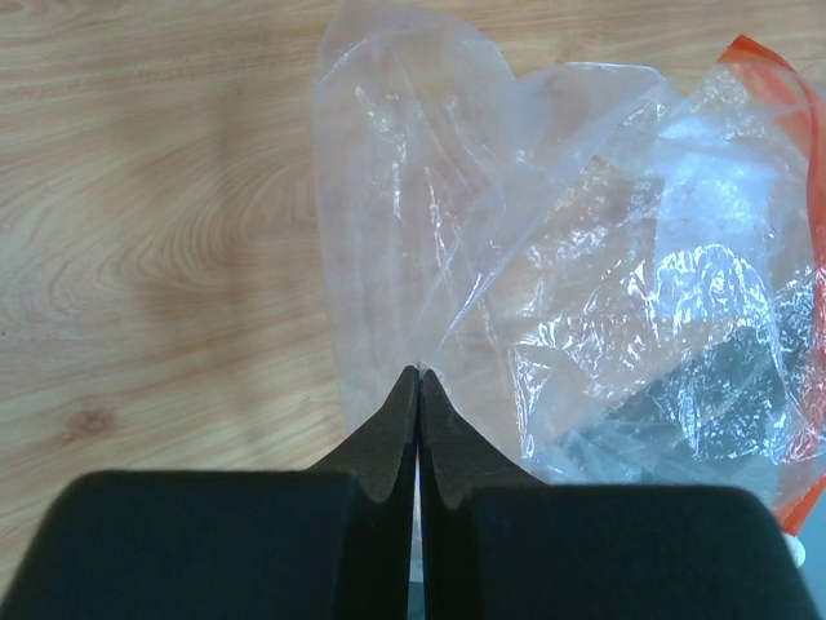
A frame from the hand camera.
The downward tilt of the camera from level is 60 deg.
